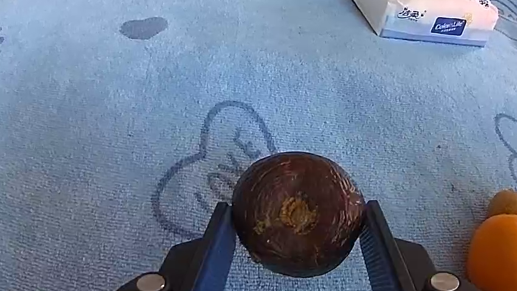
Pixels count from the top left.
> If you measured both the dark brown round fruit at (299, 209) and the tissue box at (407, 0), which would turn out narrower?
the dark brown round fruit
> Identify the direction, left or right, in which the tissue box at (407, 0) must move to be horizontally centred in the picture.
left
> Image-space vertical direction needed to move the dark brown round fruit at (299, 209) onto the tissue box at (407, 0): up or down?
up
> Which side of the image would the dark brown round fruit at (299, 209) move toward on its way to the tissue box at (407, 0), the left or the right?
right
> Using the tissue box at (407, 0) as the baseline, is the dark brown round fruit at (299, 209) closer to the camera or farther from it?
closer
